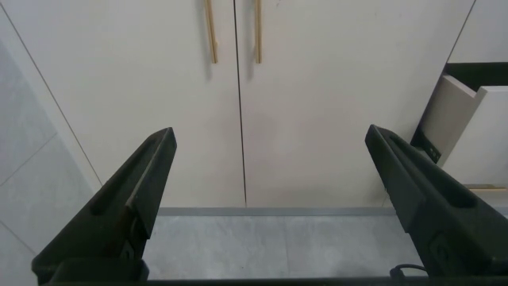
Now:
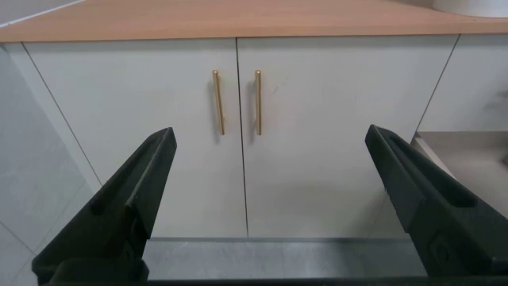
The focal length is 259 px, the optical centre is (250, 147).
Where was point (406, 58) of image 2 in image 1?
out of view
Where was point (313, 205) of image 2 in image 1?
[320, 165]
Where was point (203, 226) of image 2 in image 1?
[195, 192]
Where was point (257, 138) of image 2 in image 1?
[256, 72]
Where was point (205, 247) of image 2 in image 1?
[199, 221]
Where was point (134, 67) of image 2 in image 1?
out of view
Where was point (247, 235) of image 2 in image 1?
[245, 205]
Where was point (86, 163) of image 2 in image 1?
[58, 108]
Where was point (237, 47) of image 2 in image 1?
out of view
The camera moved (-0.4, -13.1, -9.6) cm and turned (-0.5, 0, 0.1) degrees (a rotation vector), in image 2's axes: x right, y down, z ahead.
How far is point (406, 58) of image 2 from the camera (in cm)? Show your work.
In image 1: out of view, so can't triangulate
Estimated depth: about 47.9 cm
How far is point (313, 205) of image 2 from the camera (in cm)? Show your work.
In image 1: (320, 165)
Lens distortion: small
With the camera's turn undone = (320, 165) rotated by (0.5, 0, -0.1) degrees = (320, 163)
Shift in y = 163 - 205 = -42 px
Pixels from centre = 163 - 147 = 16 px
Depth = (focal length * move down - pixels from centre * move ahead) / shift = (259 * (-13.1) - 16 * (-9.6)) / (-42) = (-3392.9 - (-153.6)) / (-42) = -3239.3 / (-42) = 77.1 cm
